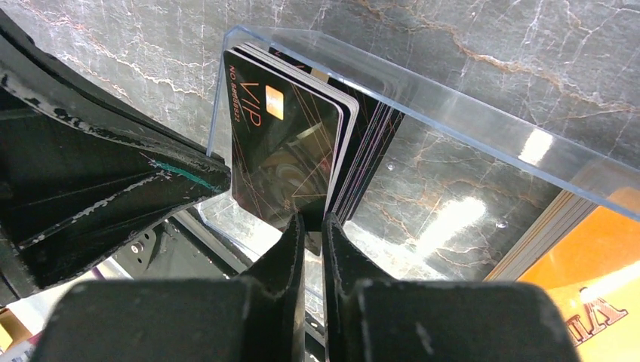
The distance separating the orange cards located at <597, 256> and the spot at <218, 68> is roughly 20.6 cm.
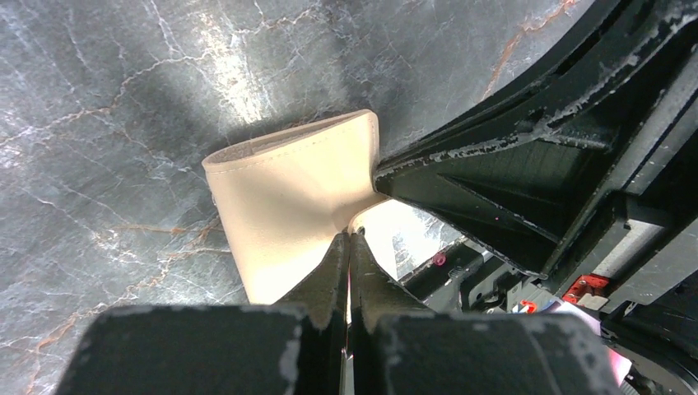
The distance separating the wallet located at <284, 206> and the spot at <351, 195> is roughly 3.1 cm.
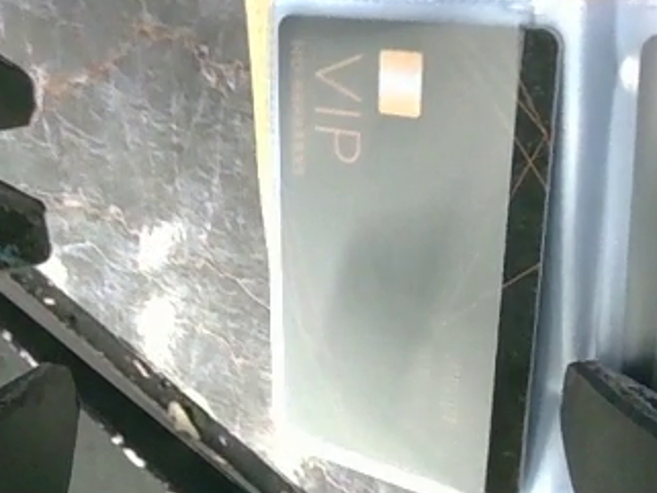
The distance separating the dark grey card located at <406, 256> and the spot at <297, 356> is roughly 3.9 cm.
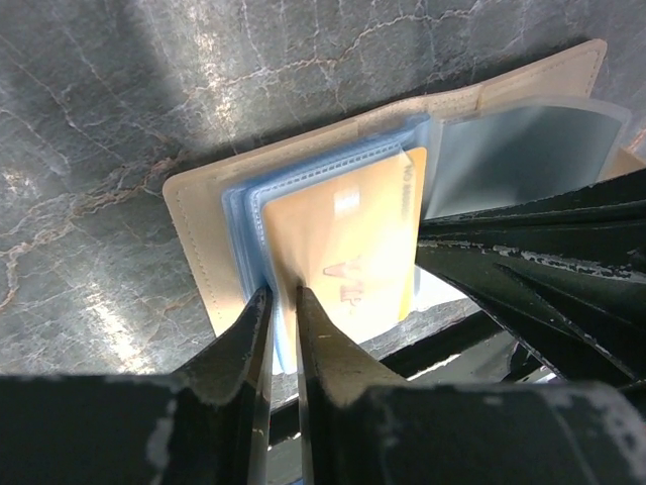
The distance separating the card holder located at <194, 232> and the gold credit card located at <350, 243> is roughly 5.2 cm.
